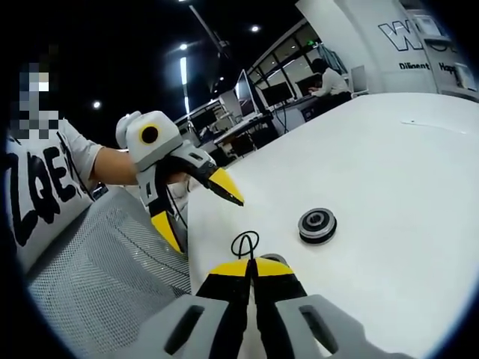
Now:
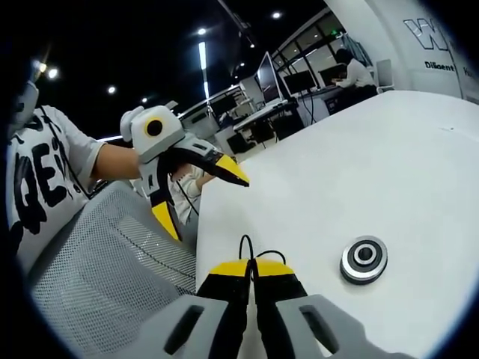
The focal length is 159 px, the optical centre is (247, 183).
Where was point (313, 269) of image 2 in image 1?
[282, 237]
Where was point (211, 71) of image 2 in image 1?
[191, 86]
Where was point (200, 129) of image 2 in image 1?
hidden
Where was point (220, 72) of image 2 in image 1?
[200, 88]
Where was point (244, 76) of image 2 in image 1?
[223, 90]
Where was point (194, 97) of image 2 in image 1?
[175, 113]
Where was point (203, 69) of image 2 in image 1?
[184, 84]
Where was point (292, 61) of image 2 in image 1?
[269, 74]
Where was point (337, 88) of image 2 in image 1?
[313, 98]
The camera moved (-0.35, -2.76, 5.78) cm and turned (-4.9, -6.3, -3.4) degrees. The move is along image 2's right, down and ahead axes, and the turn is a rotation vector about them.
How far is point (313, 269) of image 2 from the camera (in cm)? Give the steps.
In image 1: (282, 237)
Lens distortion: too large to triangulate
Estimated depth ≈ 12.4 cm
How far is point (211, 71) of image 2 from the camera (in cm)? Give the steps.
In image 1: (191, 86)
Lens distortion: too large to triangulate
Estimated depth ≈ 333.3 cm
